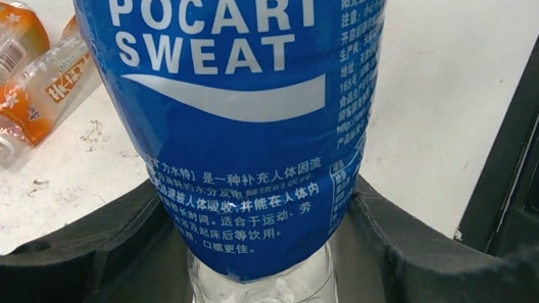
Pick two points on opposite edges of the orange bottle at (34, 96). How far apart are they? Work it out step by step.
Physical size ≈ 6.0 cm
Endpoints: (15, 77), (57, 121)
Apparent size = √((57 − 15)² + (121 − 77)²) = 61 px
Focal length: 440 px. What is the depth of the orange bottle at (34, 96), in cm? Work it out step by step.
Distance = focal length × physical size ÷ apparent size = 440 × 6.0 ÷ 61 = 43.3 cm
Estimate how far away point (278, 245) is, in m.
0.092
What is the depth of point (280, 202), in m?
0.087
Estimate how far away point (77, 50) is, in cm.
43.9
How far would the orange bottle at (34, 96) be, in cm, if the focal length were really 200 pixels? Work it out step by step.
Distance = focal length × physical size ÷ apparent size = 200 × 6.0 ÷ 61 = 19.7 cm
